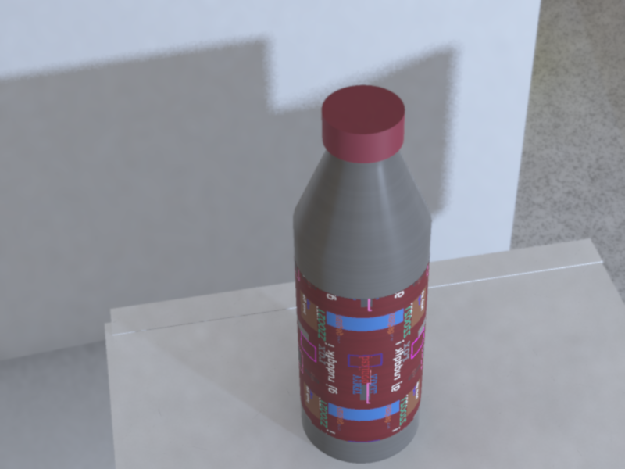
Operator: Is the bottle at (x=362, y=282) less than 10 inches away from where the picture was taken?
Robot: no
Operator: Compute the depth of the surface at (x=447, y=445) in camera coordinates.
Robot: ~20.6 inches
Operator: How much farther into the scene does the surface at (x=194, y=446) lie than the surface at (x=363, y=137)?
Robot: ~4.5 inches
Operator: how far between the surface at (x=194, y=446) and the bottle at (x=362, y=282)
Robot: ~5.3 inches
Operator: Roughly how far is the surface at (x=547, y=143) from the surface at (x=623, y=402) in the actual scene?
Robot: ~75.3 inches
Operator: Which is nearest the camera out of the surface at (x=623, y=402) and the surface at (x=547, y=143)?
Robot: the surface at (x=623, y=402)
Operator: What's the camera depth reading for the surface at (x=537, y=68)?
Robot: ~102.5 inches
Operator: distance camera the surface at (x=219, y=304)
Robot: ~23.3 inches
